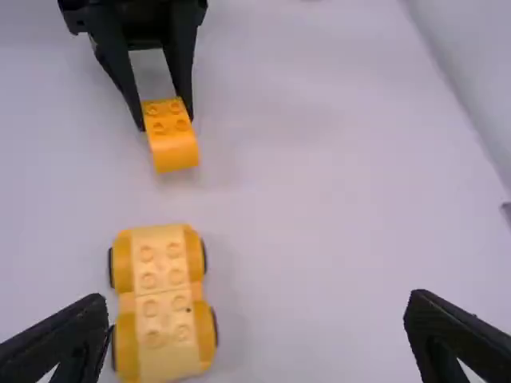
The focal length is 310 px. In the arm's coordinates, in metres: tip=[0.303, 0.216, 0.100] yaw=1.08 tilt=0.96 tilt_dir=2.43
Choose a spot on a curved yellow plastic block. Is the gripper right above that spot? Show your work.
Curved yellow plastic block: at (171, 135)
Going straight down, the gripper lands at: (206, 331)
Gap right in the image: about -0.036 m
Gap up in the image: about 0.124 m
Image right, in the arm's axes = (cos(yaw), sin(yaw)) = (cos(1.08), sin(1.08)) = (0.471, 0.882)
Image up, in the arm's axes = (-sin(yaw), cos(yaw)) = (-0.882, 0.471)
Move = gap right * image right + gap up * image up = -0.036 * (0.471, 0.882) + 0.124 * (-0.882, 0.471) = (-0.126, 0.027) m
New position = tip + move = (0.303, 0.216) + (-0.126, 0.027) = (0.177, 0.243) m
Distance to move = sqrt((-0.126)^2 + 0.027^2) = 0.129 m
Lined up (within 0.02 m)? 0.129 >= 0.02, so no
